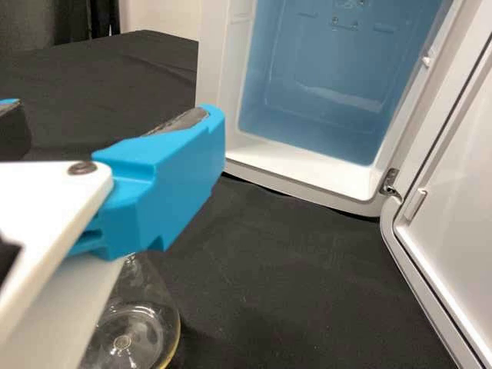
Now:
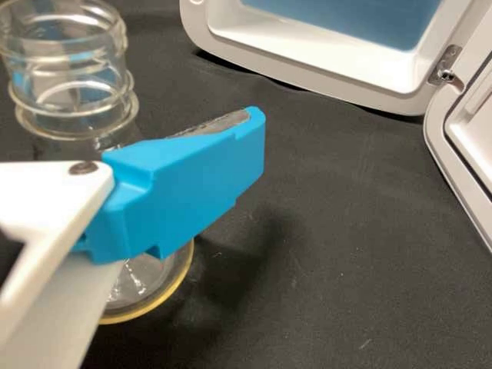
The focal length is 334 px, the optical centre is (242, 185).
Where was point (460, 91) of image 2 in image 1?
[400, 202]
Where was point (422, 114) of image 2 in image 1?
[378, 216]
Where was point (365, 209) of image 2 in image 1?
[334, 293]
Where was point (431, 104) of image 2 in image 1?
[383, 209]
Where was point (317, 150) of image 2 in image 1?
[297, 244]
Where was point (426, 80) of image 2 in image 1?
[378, 191]
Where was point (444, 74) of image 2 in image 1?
[388, 189]
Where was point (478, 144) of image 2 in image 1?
[417, 242]
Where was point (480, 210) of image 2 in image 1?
[423, 294]
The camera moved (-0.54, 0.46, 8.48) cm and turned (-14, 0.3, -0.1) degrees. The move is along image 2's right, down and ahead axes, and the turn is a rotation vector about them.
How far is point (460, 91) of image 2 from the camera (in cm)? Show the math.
In image 1: (400, 202)
Lens distortion: small
With the camera's turn undone = (400, 202) rotated by (14, -0.3, 0.1) degrees = (401, 120)
Parallax in x = 401 - 460 = -59 px
Pixels from centre = 401 - 242 = 159 px
Depth = (focal length * move right - pixels from centre * move ahead) / parallax = (334 * (-0.54) - 159 * 8.48) / (-59) = (-180.36 - 1348.32) / (-59) = -1528.68 / (-59) = 25.9 cm
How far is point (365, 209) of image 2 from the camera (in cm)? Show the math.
In image 1: (334, 293)
Lens distortion: small
With the camera's turn undone = (334, 293) rotated by (14, -0.3, 0.1) degrees = (328, 208)
Parallax in x = 328 - 365 = -37 px
Pixels from centre = 328 - 242 = 86 px
Depth = (focal length * move right - pixels from centre * move ahead) / parallax = (334 * (-0.54) - 86 * 8.48) / (-37) = (-180.36 - 729.28) / (-37) = -909.64 / (-37) = 24.6 cm
